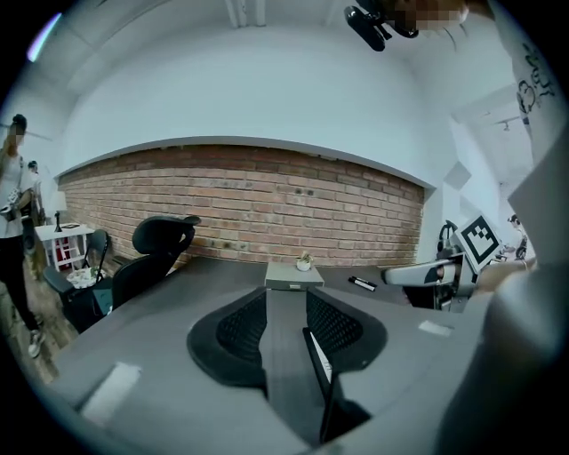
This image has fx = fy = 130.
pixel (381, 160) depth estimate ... 641 mm
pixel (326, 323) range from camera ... 68 mm
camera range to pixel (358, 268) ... 786 mm
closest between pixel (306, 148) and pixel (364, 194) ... pixel (306, 148)
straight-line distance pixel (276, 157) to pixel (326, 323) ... 793 mm
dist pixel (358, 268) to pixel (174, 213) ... 1210 mm
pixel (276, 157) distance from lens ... 718 mm
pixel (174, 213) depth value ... 682 mm
